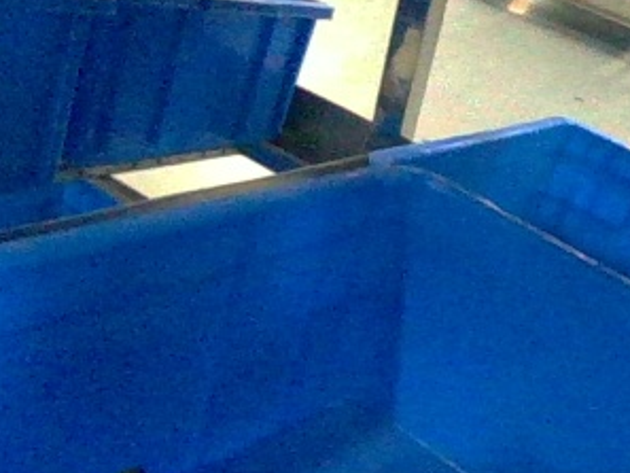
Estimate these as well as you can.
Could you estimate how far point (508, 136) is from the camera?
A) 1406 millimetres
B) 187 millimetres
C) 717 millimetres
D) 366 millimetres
C

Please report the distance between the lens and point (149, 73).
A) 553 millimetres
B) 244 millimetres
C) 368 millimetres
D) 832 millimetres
D

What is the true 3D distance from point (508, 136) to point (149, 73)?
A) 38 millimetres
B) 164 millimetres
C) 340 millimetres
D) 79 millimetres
C

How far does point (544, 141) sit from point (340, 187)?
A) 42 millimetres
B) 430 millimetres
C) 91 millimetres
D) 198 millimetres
B

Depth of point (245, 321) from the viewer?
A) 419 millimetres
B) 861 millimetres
A

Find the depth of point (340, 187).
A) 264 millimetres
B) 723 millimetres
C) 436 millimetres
C

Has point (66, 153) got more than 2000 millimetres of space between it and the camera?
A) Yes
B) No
B

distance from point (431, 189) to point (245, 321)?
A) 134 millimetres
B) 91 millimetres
A

